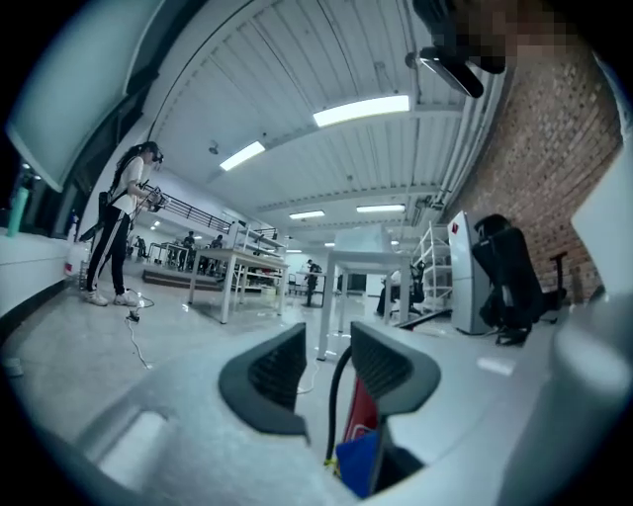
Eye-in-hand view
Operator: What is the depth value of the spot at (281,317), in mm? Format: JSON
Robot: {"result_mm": 1882}
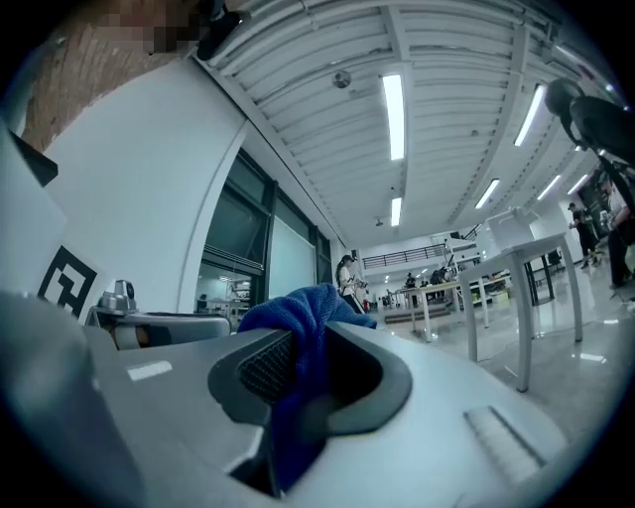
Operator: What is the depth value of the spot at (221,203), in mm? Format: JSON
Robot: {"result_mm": 1433}
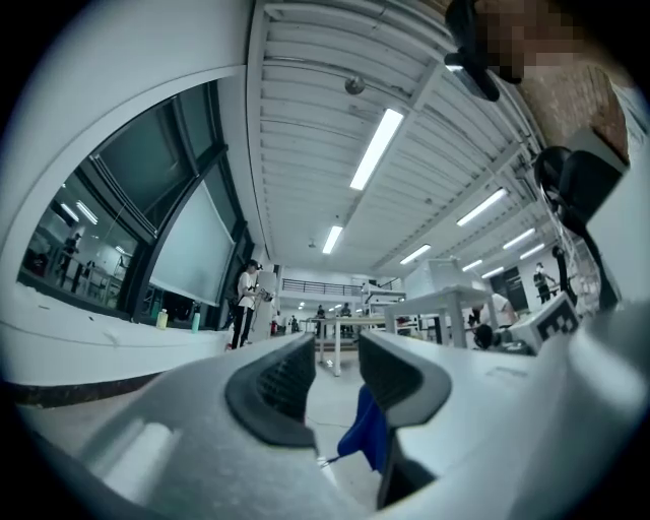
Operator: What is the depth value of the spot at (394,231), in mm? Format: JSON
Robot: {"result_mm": 3615}
